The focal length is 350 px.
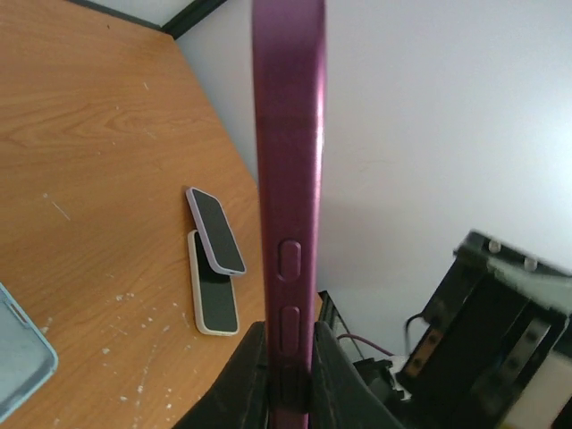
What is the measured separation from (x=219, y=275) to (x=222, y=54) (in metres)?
0.529

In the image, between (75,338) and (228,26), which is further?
(228,26)

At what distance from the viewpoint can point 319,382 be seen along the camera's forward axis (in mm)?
64

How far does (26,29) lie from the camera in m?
0.406

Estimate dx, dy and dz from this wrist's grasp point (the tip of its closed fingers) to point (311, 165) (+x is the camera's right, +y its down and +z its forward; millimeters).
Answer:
(2, -41, -54)

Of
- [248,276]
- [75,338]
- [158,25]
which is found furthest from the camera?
[158,25]

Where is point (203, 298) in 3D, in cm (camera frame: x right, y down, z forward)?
(-10.5, 10.9, 46.1)

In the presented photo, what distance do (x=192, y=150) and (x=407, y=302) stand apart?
0.622 meters

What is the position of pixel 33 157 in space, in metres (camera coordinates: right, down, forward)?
(-0.249, -0.058, 0.344)

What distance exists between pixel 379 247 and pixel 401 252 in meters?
0.053

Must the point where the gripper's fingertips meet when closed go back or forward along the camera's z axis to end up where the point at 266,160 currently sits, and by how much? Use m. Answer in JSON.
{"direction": "back", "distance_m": 0.054}

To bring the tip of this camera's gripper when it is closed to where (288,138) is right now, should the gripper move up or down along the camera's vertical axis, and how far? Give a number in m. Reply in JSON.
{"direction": "up", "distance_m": 0.044}

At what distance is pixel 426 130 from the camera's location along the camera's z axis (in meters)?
0.735

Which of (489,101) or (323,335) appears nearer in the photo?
(323,335)

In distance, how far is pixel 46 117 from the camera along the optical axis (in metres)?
0.377

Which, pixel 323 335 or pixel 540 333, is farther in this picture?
pixel 540 333

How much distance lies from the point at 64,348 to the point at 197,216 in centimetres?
25.7

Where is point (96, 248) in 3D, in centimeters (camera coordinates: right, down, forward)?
(-19.6, 3.5, 36.5)

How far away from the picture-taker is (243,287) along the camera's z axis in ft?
1.911

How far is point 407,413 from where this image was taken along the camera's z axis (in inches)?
8.76

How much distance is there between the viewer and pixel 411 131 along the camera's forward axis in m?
0.744

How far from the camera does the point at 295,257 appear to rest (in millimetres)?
48

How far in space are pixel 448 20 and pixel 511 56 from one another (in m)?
0.138

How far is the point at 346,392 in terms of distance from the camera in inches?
2.27

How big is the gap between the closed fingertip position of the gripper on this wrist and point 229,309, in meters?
0.423

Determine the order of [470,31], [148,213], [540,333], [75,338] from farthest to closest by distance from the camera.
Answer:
1. [470,31]
2. [148,213]
3. [75,338]
4. [540,333]

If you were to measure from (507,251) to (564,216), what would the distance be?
2.215 feet
